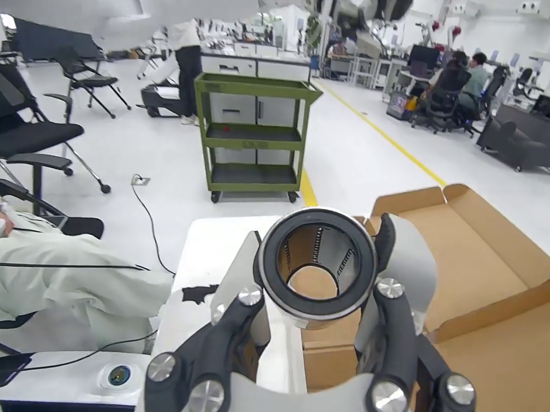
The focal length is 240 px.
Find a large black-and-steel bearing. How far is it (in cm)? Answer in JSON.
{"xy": [324, 238], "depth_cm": 11.6}
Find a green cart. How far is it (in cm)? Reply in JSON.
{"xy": [252, 121], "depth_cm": 174.7}
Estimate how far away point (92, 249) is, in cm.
57.6
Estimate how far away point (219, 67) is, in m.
1.539
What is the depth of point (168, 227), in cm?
150.0
